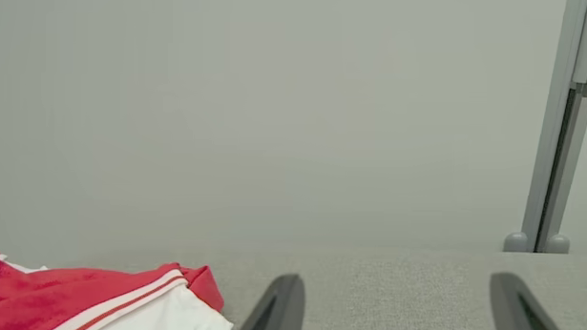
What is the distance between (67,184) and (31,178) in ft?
0.19

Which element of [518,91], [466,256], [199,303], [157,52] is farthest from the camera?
[157,52]

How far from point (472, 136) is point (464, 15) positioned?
0.562 feet

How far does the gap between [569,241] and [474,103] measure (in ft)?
0.98

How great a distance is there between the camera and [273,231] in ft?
2.70

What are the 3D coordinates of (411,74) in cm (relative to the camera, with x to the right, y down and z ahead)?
(17.2, -13.2, 69.7)

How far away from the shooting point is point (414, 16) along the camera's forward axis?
674 mm

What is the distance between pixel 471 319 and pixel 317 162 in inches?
18.54

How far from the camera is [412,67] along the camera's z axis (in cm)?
69.5

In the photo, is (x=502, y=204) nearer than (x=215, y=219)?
Yes

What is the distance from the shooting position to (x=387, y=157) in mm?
743

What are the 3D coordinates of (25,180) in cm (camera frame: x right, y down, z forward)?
(-41.9, 3.1, 86.8)

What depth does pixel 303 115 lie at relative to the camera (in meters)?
0.75

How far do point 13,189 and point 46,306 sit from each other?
2.099 ft

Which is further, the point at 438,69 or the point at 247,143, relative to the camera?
the point at 247,143

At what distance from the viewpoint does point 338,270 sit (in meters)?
0.42

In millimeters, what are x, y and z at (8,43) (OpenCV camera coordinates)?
(-389, -163, 794)

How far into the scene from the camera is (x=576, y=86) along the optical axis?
0.66 m

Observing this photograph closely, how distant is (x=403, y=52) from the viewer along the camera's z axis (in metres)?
0.69

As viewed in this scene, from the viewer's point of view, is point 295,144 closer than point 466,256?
No

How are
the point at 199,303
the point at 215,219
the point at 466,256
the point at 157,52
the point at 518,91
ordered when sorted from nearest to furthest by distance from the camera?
the point at 199,303 → the point at 466,256 → the point at 518,91 → the point at 157,52 → the point at 215,219

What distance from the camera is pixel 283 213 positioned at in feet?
2.65

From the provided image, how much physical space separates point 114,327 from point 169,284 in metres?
0.04
